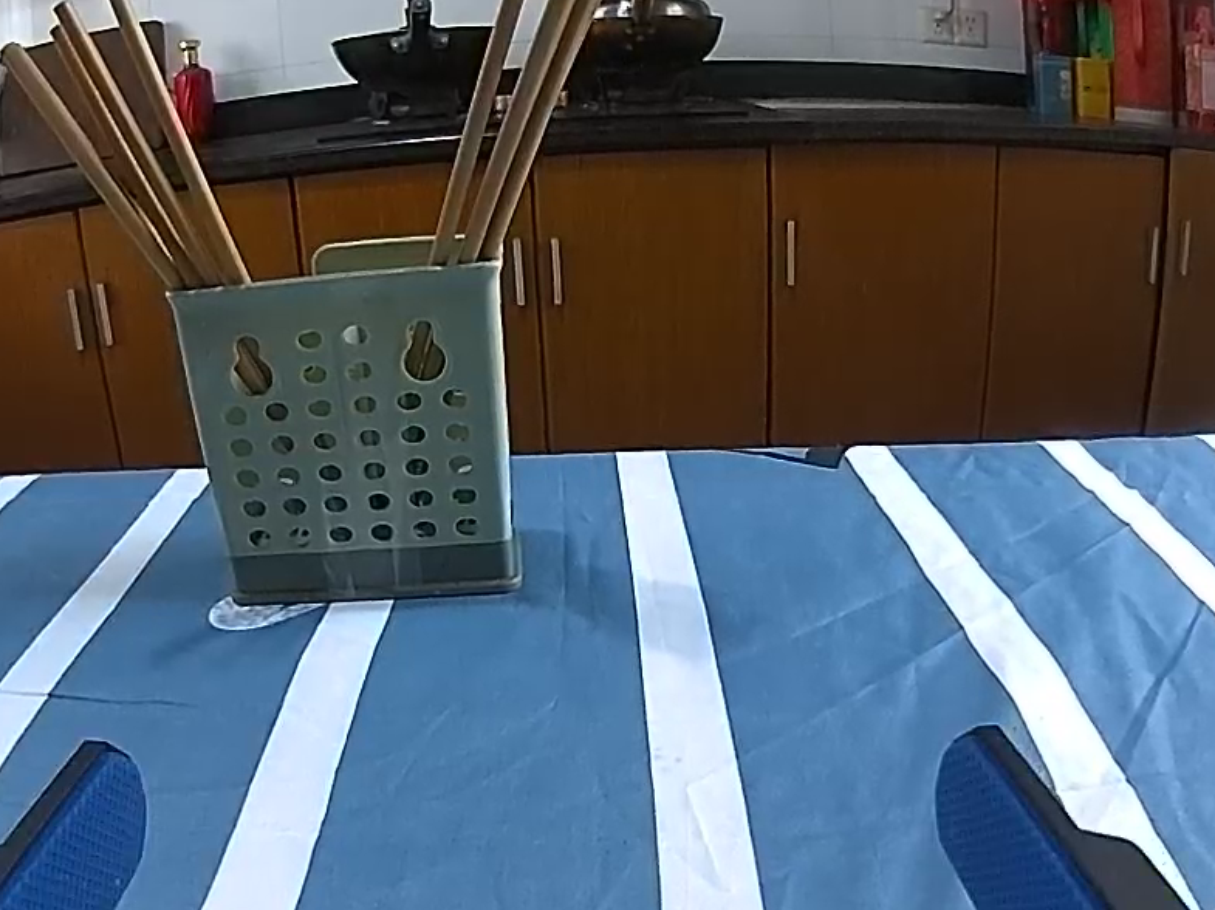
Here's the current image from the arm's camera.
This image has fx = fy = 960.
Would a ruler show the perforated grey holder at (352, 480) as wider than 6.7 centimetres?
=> yes
